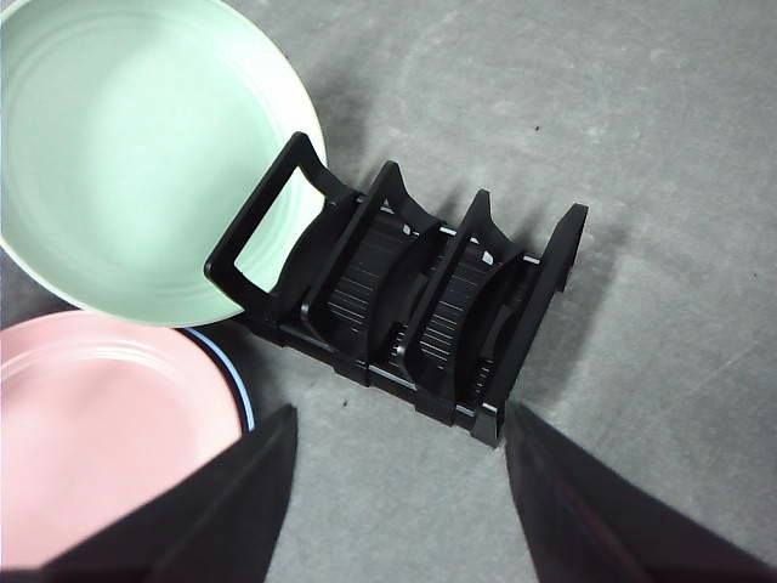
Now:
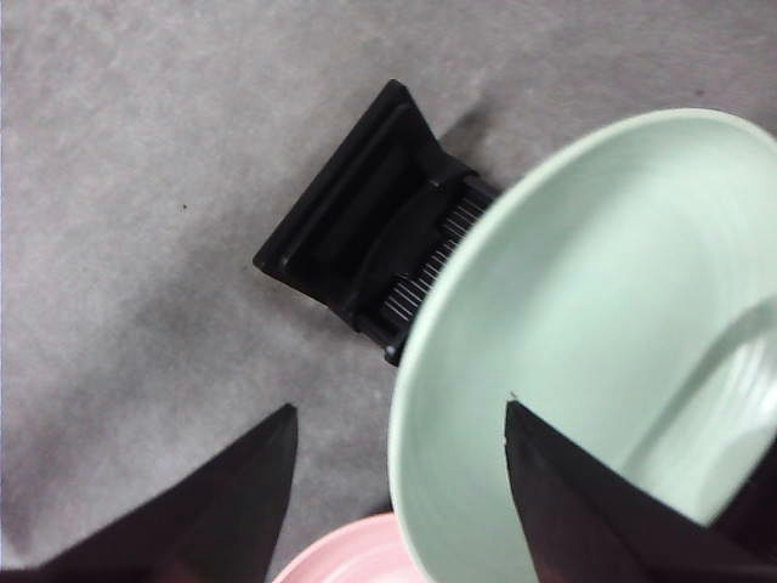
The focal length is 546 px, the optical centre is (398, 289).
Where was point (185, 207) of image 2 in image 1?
out of view
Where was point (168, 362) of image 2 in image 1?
out of view
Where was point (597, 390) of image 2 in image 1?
[180, 182]
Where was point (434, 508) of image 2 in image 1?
[36, 232]
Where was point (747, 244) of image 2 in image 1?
[260, 88]
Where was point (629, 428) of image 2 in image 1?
[213, 213]
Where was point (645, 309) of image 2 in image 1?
[203, 129]
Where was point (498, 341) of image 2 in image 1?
[79, 128]
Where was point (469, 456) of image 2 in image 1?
[72, 212]
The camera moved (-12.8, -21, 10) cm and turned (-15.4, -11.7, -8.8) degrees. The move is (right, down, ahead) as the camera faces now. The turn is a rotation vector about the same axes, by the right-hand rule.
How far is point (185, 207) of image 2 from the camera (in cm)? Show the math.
In image 1: out of view, so can't triangulate
Estimated depth ≈ 39.2 cm
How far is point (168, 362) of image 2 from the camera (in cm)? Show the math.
In image 1: out of view, so can't triangulate
Estimated depth ≈ 36.7 cm
